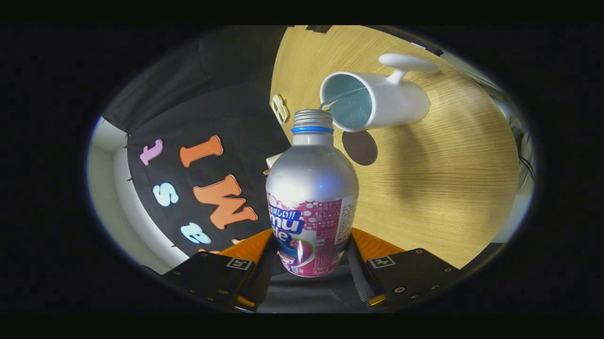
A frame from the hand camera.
Give the depth of the spot at (x=325, y=209) relative to the camera.
3.4 inches
From the spot at (x=254, y=169), how far is the silver bottle at (x=311, y=188)?
26.1 inches
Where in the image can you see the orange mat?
Not in frame
